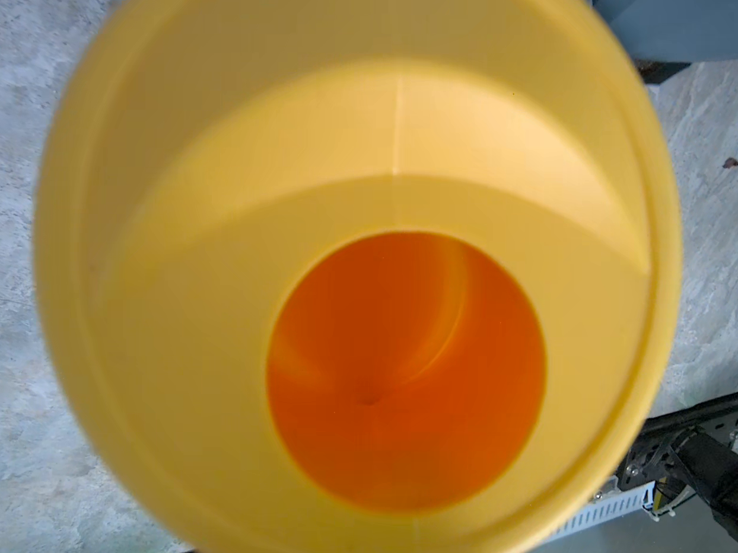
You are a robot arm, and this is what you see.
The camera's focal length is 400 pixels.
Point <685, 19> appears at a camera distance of 22.7cm.
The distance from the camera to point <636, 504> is 47.4cm.
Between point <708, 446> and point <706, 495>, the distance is 5.2cm.
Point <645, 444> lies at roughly 43.6cm from the camera.
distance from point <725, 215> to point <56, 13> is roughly 55.6cm
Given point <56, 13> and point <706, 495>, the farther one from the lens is point <706, 495>.
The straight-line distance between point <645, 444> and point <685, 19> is 41.6cm.
